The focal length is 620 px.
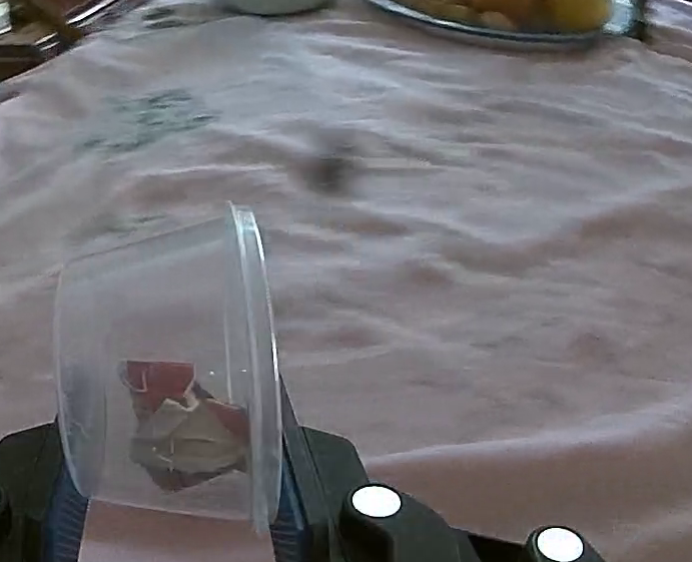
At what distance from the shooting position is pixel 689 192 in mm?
377

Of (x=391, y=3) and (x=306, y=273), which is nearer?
(x=306, y=273)

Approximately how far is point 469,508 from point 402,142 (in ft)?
0.858

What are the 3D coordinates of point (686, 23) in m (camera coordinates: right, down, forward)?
(0.447, -0.293, 0.637)

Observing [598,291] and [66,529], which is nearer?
[66,529]

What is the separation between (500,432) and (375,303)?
9.1 centimetres

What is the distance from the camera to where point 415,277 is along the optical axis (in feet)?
1.046

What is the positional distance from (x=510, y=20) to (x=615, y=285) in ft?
1.103

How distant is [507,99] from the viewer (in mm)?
464

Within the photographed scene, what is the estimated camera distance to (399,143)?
41.4 cm

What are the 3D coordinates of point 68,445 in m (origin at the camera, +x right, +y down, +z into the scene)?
(-0.042, 0.027, 0.088)

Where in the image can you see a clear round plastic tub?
(165, 369)

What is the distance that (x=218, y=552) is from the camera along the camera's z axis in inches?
8.16

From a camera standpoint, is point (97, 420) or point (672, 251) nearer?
point (97, 420)

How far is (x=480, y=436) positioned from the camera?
25.2cm

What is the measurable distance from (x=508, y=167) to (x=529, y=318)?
5.23 inches

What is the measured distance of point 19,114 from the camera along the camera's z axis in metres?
0.412

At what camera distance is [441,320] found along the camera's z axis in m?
0.299
